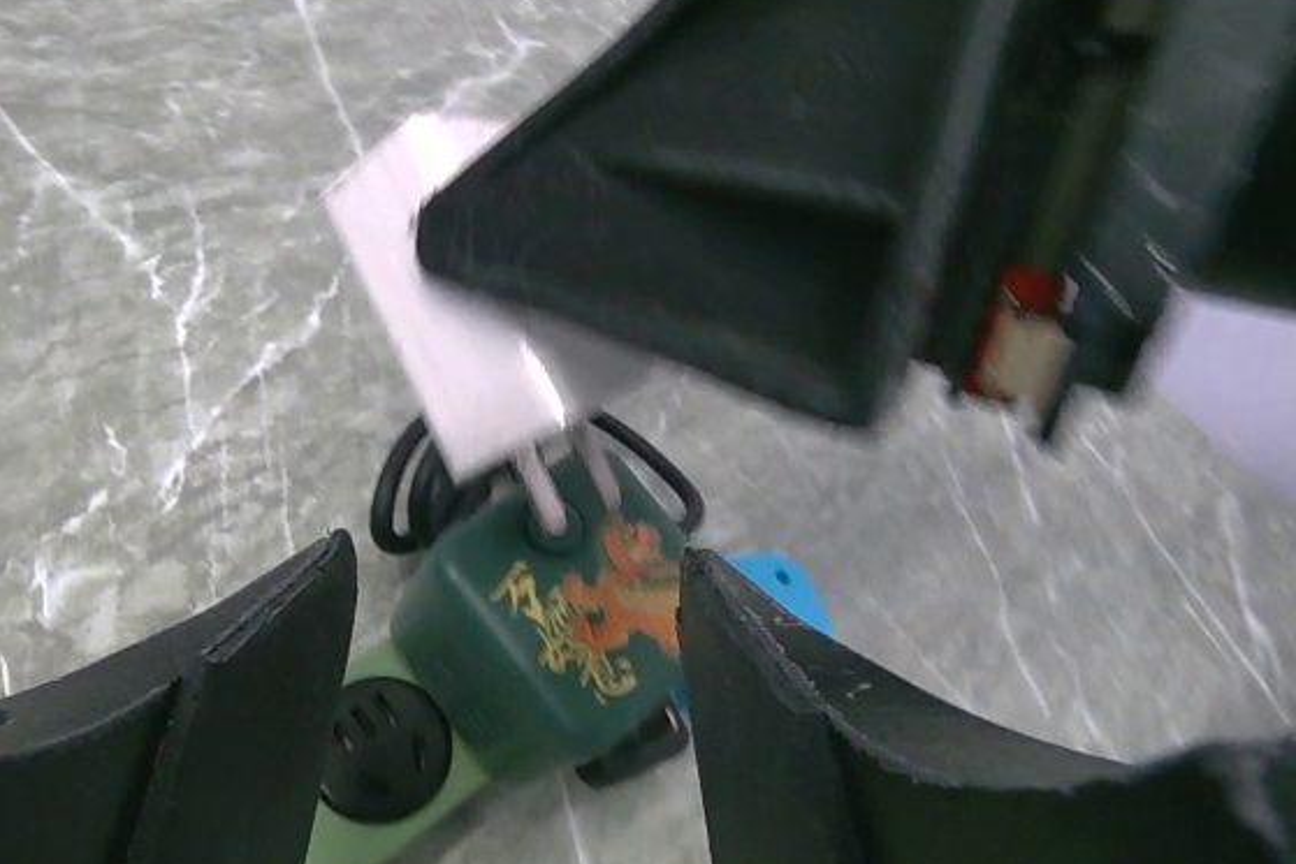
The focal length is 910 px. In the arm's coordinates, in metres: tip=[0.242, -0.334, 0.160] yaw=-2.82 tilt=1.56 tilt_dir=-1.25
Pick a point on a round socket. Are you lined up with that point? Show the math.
Round socket: pixel (386, 767)
Where the gripper would land if it went straight down: (394, 744)
Offset right in the image ≈ -0.002 m
Offset up in the image ≈ -0.005 m
Image right, in the arm's axes = (cos(yaw), sin(yaw)) = (cos(-2.82), sin(-2.82)) = (-0.949, -0.316)
Image up, in the arm's axes = (-sin(yaw), cos(yaw)) = (0.316, -0.949)
Move = offset right * image right + offset up * image up = -0.002 * (-0.949, -0.316) + (-0.005) * (0.316, -0.949) = (0.000, 0.005) m
New position = tip + move = (0.242, -0.334) + (0.000, 0.005) = (0.242, -0.329) m
Length of the move = sqrt(0.000^2 + 0.005^2) = 0.005 m
Lined up (within 0.02 m)? 0.005 < 0.02, so yes
